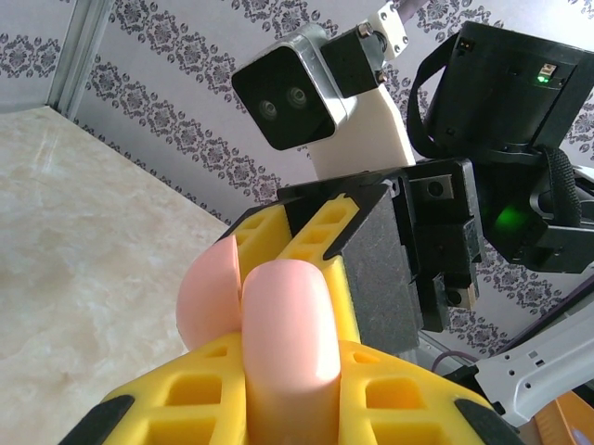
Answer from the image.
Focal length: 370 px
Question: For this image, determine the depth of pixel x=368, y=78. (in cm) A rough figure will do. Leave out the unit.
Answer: 14

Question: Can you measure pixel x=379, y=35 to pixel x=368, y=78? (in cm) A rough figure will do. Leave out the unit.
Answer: 2

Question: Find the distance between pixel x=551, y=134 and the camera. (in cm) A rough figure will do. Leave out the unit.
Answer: 19

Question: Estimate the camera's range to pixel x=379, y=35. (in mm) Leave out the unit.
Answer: 143

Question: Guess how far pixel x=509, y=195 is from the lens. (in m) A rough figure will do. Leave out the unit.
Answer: 0.22

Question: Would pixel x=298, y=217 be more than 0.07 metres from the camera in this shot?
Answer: yes

